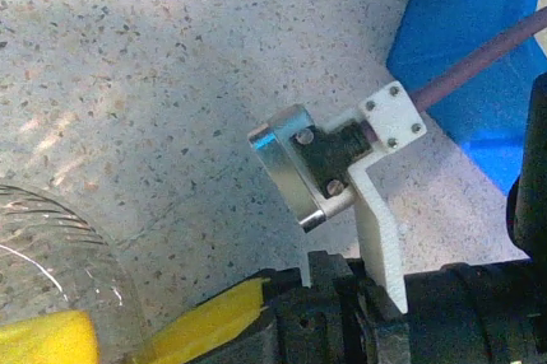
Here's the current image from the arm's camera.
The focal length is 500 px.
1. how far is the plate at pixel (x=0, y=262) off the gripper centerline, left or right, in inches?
4.3 inches left, roughly.
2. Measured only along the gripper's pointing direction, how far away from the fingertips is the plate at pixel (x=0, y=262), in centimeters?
Roughly 6.3 centimeters.
